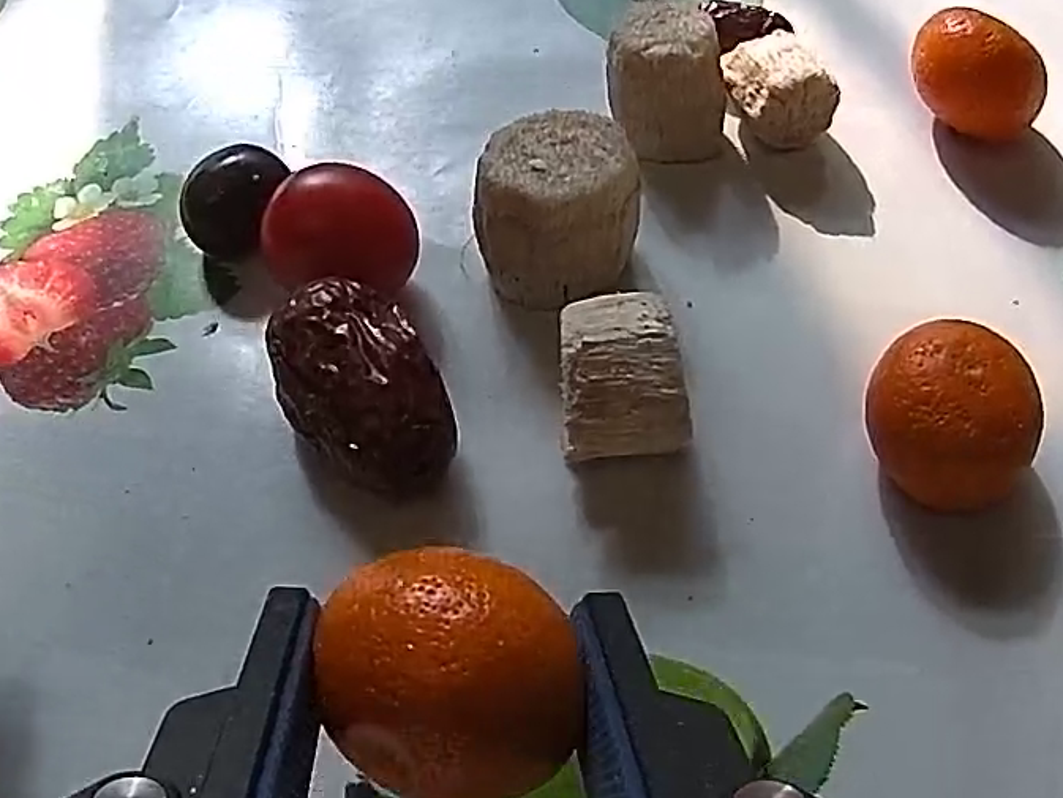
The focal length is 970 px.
Operator: Answer true or false: the small orange at (446, 667) is to the right of the tangerine at (981, 75).
Robot: false
Operator: When rendering a z-buffer whose values increase with distance from the camera, which has the smaller value, the small orange at (446, 667) or the tangerine at (981, 75)?
Robot: the small orange
Operator: Sweeping a ruler's edge top-to-bottom across the picture, which object does it meet first, the wrinkled date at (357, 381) or the tangerine at (981, 75)?
Robot: the tangerine
Operator: From the camera's viewpoint, should the small orange at (446, 667) be moved right or left to close the sideways gap to the tangerine at (981, 75)?
Robot: right
Operator: Which would a tape measure from the camera show a smaller reading for, the small orange at (446, 667) or the wrinkled date?
Robot: the small orange
Operator: Suppose the planner flips the frame vertically. Which side, right or left, holds the wrinkled date?
Robot: left
